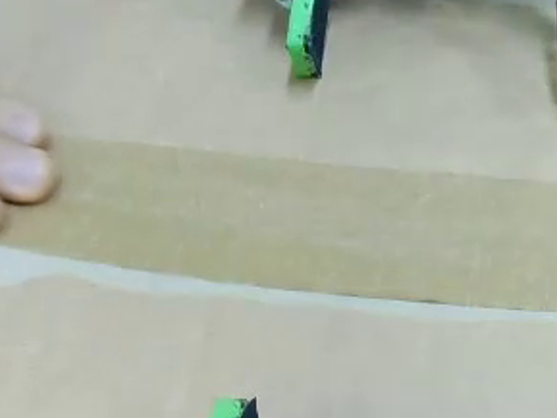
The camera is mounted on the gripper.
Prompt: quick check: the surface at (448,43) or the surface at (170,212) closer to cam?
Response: the surface at (170,212)

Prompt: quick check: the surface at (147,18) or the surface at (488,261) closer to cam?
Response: the surface at (488,261)

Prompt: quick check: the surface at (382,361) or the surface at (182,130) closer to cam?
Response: the surface at (382,361)

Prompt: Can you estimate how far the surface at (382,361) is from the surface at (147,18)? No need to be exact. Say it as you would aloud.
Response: seven inches

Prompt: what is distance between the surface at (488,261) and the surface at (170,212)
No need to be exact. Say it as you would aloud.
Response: four inches

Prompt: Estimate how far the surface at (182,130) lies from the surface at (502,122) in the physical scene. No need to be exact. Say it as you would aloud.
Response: four inches

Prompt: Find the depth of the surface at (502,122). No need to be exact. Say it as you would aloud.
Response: nine inches

